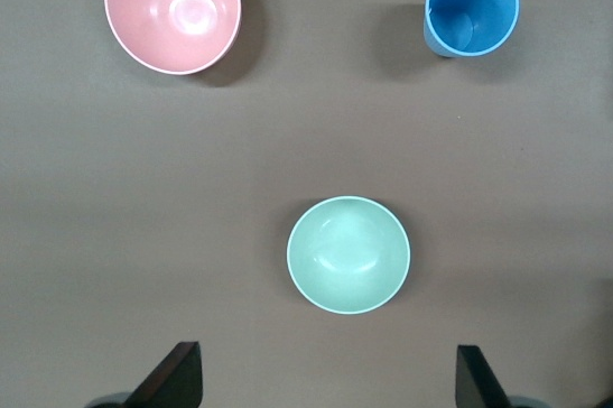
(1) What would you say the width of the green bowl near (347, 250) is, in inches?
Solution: Approximately 5.5 in.
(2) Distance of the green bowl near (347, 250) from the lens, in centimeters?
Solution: Around 52.8 cm.
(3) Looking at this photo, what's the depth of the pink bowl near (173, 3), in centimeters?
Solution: The camera is 47.1 cm from the pink bowl near (173, 3).
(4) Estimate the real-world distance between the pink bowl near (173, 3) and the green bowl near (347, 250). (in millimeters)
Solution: 340 mm
